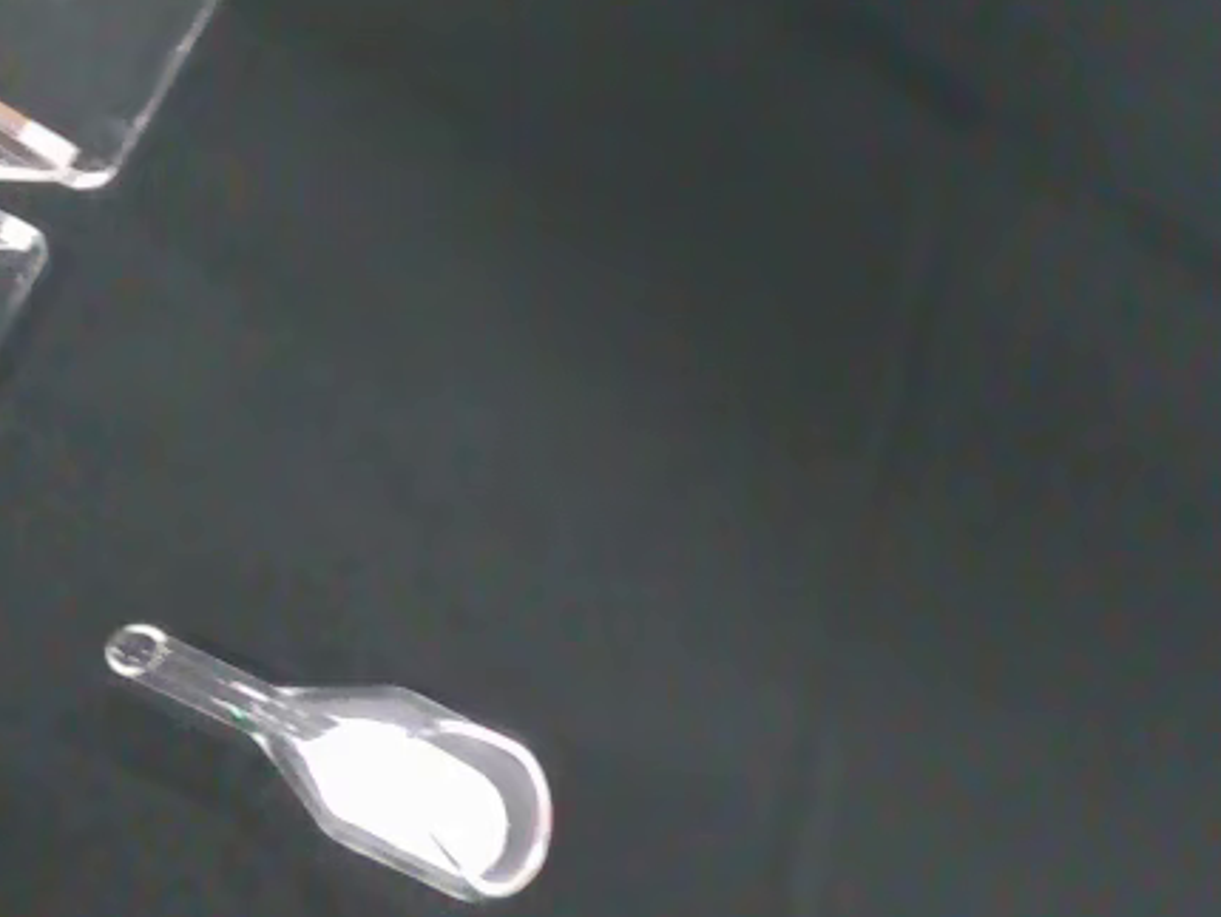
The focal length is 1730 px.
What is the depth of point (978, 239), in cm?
54.7
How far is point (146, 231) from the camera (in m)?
0.41
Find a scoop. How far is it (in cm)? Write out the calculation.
Pixel: (359, 770)
Edge pixels: (108, 638), (545, 849)
Size in pixels = sqrt((545 - 108)^2 + (849 - 638)^2) = 485 px
Real size ≈ 10.9 cm
Distance from the camera = focal length * real size / size in pixels = 1730 * 10.9 / 485 = 38.9 cm
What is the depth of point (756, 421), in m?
0.48
